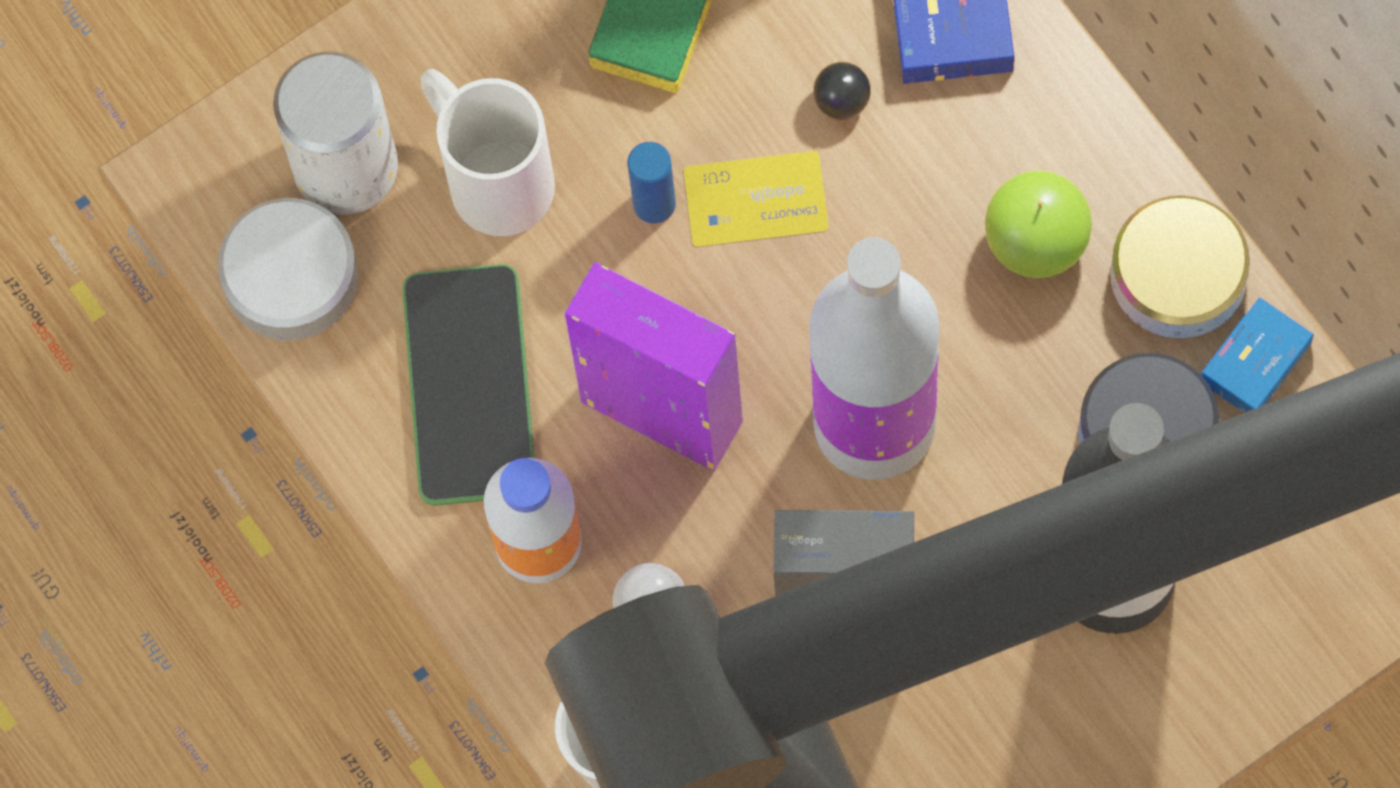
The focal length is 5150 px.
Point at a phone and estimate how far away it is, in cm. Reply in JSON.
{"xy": [466, 379], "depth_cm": 320.3}
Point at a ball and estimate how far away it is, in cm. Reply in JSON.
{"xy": [842, 90], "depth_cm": 322.3}
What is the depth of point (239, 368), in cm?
323.4
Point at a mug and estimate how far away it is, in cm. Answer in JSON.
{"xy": [492, 152], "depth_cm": 325.2}
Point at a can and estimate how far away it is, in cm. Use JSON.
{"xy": [1180, 266], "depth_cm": 318.1}
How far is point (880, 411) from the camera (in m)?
3.048
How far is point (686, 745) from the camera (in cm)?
254.9
